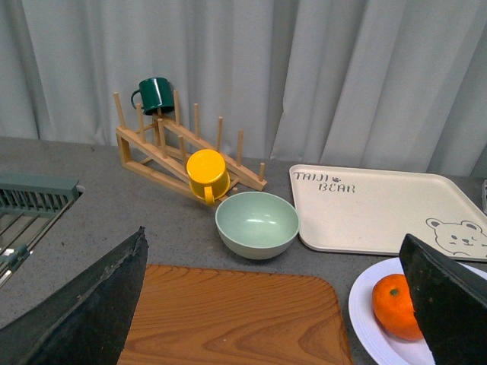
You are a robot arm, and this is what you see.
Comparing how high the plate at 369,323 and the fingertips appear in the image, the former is lower.
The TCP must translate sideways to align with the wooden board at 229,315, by 2.7 cm to the left.
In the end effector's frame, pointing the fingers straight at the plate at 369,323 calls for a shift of 14.9 cm to the right and 27.2 cm down.
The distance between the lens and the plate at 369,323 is 38.0 cm.
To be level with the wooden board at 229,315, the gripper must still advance 17.8 cm.
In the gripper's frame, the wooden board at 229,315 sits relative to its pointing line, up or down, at 27.3 cm down.
